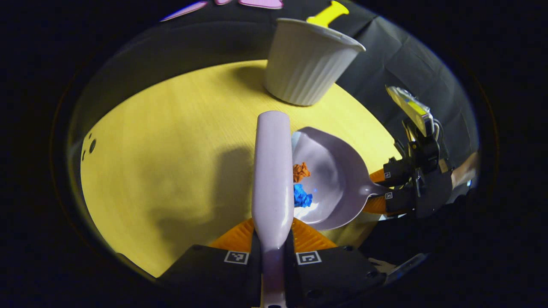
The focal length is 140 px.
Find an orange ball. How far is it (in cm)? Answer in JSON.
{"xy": [300, 171], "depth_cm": 23.3}
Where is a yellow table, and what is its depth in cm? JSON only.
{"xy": [171, 162], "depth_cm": 19.6}
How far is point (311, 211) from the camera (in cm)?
21.5
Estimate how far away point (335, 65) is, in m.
0.198
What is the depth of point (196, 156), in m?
0.216
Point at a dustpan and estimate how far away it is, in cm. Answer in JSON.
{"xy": [329, 179], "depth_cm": 24.9}
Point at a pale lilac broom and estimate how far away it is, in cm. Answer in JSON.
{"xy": [272, 179], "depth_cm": 11.1}
